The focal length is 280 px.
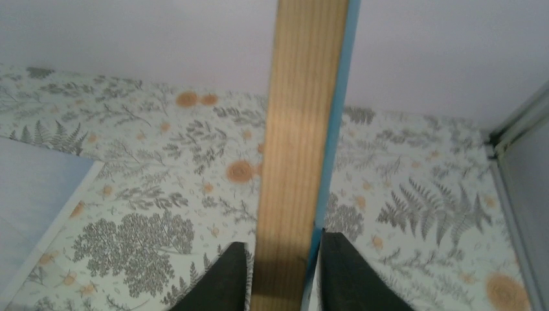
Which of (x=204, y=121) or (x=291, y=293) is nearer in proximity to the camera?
(x=291, y=293)

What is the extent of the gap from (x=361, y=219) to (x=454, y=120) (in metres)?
0.253

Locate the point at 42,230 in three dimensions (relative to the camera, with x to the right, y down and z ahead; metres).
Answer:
(-0.310, 0.097, 0.365)

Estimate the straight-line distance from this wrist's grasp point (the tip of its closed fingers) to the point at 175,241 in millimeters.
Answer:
304

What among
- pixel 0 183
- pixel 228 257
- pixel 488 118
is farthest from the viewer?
pixel 488 118

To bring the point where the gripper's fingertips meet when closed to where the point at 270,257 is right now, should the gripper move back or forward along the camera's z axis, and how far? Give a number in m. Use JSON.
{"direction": "back", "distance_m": 0.017}

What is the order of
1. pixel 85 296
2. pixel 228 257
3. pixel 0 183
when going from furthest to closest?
pixel 0 183, pixel 85 296, pixel 228 257

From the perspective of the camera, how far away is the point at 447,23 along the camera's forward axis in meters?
0.340

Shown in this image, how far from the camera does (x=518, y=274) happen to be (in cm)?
33.7

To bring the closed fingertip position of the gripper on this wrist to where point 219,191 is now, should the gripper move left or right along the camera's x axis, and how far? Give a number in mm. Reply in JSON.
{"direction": "left", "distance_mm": 82}

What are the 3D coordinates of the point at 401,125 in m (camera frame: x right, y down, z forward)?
(0.210, -0.054, 0.461)

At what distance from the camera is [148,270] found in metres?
0.339

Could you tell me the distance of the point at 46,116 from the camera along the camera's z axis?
0.471m

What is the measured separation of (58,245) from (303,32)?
17.12 inches

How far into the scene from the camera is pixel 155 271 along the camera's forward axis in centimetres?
33.8

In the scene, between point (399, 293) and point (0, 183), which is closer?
point (399, 293)

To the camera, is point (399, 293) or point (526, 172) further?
point (526, 172)

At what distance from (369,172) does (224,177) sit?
216 mm

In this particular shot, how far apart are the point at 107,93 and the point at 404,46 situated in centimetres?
50.0

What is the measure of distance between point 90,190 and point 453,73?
0.550m

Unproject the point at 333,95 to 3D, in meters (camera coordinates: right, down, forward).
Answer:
(0.013, -0.014, 0.064)

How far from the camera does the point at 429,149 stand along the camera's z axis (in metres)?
0.435

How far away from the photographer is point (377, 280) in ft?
0.201

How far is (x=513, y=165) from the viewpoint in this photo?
1.392 ft

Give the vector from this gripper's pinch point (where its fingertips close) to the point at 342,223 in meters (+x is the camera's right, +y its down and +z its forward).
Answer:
(0.087, 0.054, 0.276)

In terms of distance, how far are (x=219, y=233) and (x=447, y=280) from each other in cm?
28.8

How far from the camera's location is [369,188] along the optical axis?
0.399 meters
